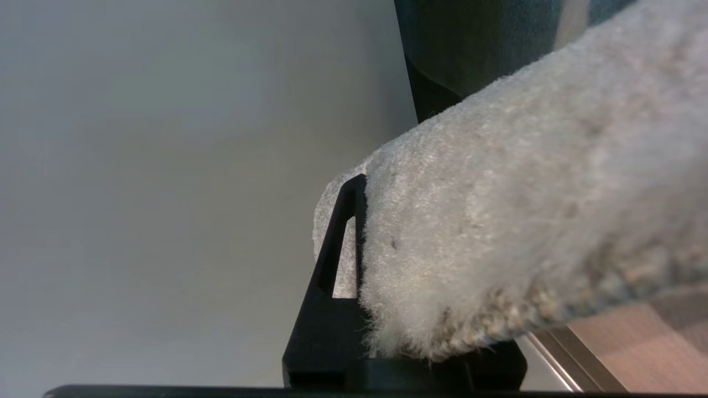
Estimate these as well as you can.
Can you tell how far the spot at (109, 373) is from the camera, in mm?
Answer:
239 millimetres
